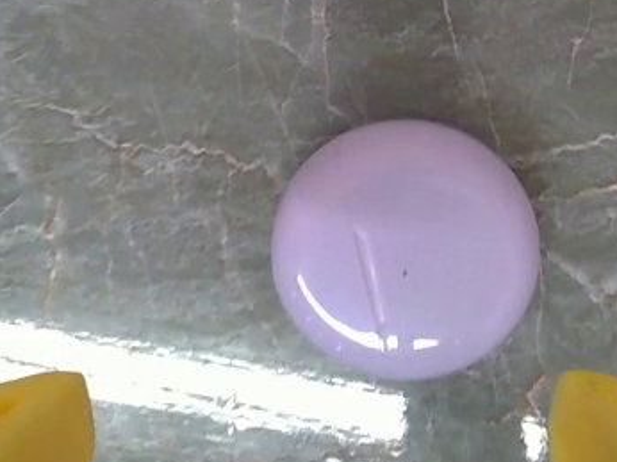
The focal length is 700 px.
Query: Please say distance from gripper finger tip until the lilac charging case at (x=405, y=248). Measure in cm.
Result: 3.7
